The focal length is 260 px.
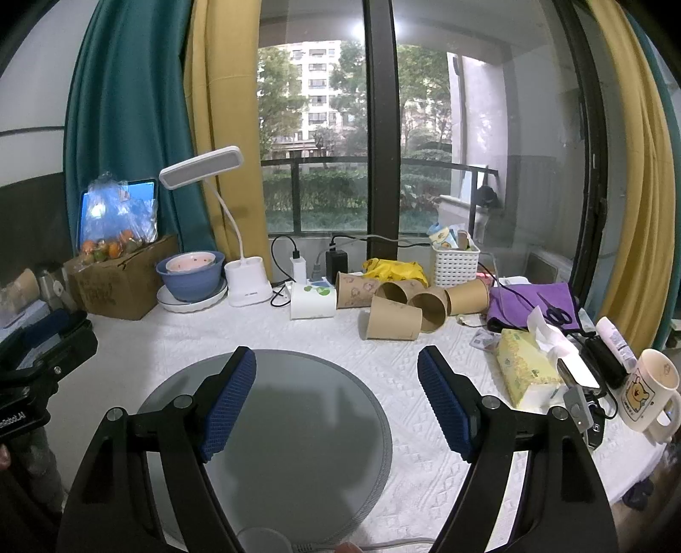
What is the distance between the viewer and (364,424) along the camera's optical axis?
258 mm

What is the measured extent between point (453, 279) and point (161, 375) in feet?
1.810

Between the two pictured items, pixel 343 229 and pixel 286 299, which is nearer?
pixel 286 299

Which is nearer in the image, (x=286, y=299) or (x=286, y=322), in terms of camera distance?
(x=286, y=322)

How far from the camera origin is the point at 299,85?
1.733 feet

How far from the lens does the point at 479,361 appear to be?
0.335 metres

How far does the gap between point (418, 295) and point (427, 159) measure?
38.2 cm

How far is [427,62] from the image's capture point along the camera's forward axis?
1.564 ft

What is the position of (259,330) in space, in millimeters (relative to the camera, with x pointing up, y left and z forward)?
(-91, 136, 449)

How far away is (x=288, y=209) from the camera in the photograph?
661 mm

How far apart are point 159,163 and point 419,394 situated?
73.7cm

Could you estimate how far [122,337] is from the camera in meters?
0.378

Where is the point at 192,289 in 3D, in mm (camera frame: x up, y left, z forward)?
(-21, 296, 487)

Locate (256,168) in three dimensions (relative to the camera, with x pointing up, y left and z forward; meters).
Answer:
(0.231, 0.164, 0.496)

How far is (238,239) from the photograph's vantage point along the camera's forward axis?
53.4cm

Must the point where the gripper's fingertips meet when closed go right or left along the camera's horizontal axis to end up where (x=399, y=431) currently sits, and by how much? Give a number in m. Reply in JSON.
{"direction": "right", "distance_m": 0.068}

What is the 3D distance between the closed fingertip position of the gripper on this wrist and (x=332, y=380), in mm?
220

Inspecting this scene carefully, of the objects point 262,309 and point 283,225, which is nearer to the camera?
point 262,309

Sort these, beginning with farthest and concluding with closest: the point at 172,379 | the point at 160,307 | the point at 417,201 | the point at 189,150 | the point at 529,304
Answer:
the point at 417,201
the point at 160,307
the point at 189,150
the point at 529,304
the point at 172,379

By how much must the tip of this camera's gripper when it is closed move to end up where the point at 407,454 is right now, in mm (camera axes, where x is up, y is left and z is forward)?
(-142, -71, 88)

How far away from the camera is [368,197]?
2.071 ft

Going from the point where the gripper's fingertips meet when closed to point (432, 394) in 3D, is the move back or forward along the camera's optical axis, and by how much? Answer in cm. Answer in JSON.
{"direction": "back", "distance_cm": 3.7}

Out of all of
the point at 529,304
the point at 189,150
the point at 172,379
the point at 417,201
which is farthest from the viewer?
the point at 417,201

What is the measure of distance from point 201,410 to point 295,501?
189mm

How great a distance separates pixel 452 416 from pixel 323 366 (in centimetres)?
29.7

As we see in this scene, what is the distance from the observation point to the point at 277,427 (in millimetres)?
254

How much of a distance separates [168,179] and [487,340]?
600mm
